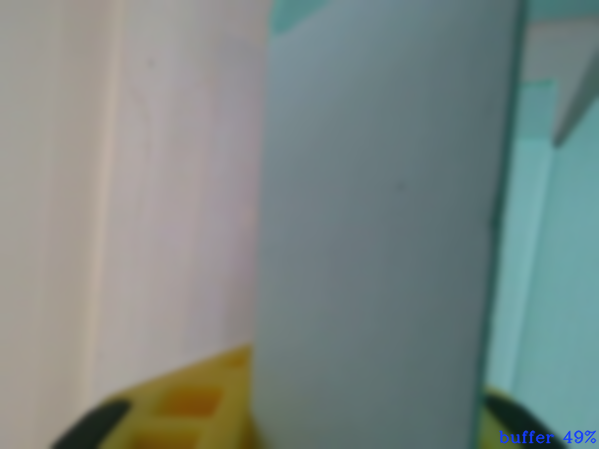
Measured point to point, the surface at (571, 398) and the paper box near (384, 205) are 11.6 cm apart.
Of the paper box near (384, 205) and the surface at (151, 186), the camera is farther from the surface at (151, 186).
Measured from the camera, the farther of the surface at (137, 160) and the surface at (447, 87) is the surface at (137, 160).
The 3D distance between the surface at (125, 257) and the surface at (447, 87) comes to 32.4 cm.
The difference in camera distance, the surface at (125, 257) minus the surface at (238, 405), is 25.6 cm.
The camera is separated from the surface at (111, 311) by 33.6 cm.
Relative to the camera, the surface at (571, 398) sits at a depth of 11.6 cm.
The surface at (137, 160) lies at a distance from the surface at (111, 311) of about 14.2 cm.
